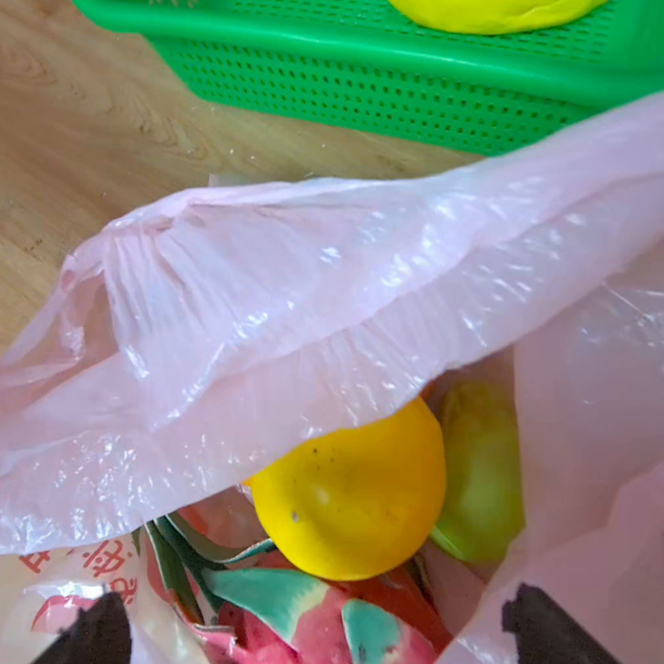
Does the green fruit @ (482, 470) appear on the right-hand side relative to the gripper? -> Yes
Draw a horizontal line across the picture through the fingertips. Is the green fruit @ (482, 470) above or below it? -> Above
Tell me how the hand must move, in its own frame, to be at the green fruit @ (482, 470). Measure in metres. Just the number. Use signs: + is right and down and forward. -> 0.068, 0.032, 0.080
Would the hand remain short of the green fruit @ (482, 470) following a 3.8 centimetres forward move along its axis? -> Yes
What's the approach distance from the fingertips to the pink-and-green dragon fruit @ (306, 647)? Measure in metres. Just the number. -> 0.039
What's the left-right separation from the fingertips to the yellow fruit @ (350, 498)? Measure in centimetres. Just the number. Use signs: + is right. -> 1.1
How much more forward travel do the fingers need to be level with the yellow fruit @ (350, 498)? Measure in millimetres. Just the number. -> 51
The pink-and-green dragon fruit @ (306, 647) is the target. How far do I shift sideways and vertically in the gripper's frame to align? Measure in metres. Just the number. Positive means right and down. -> -0.004, 0.074
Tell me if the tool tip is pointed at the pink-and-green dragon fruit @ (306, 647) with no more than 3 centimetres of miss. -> No
